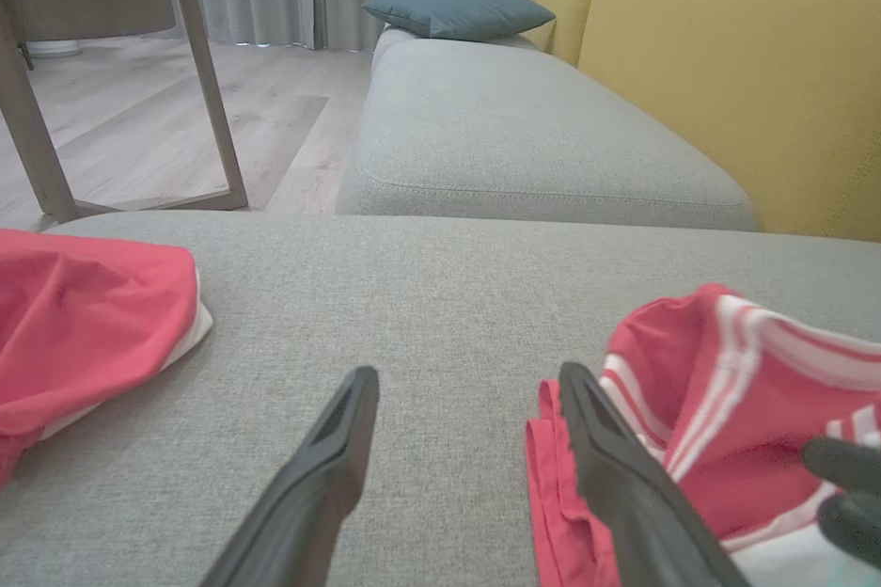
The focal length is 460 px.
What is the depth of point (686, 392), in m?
0.154
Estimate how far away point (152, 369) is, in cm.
19.7
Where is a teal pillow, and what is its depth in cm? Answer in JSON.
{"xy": [468, 11], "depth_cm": 140.1}
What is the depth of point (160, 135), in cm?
153.5
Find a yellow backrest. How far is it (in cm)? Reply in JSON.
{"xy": [869, 91], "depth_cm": 50.7}
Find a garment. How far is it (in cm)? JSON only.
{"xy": [21, 326], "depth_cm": 18.7}
